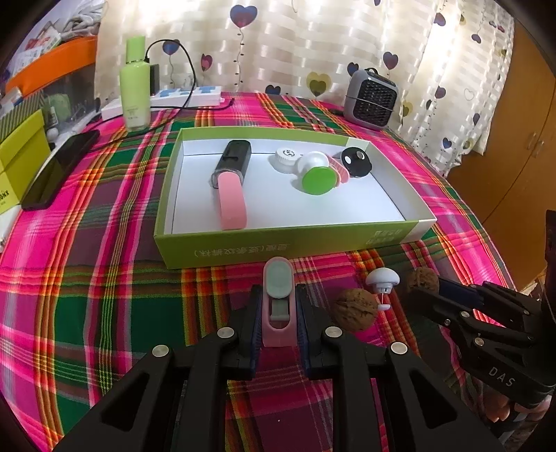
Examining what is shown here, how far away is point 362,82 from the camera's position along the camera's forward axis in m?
0.328

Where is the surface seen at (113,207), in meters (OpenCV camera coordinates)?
(-0.152, -0.027, 0.153)

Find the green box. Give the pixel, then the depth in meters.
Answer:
(278,245), 0.135 meters

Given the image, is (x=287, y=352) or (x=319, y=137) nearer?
(x=287, y=352)

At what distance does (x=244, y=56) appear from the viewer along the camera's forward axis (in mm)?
370

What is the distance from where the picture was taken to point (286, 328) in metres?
0.100

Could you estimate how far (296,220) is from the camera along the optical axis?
7.08 inches

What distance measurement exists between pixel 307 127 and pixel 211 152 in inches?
7.37

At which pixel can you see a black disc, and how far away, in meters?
(356, 162), 0.235 meters

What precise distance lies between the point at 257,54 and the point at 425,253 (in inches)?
20.93

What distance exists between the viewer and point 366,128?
414 mm

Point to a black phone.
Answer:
(59, 170)

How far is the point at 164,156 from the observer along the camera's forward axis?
205 millimetres

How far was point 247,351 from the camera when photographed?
0.072 meters

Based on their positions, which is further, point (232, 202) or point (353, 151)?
point (353, 151)

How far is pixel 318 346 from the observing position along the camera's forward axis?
0.238 feet

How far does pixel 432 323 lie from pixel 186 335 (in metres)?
0.189

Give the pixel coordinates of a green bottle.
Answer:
(135, 83)

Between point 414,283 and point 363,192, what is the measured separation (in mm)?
127

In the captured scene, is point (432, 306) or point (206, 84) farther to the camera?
point (206, 84)

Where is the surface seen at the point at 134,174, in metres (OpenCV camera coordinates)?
(-0.153, -0.067, 0.185)
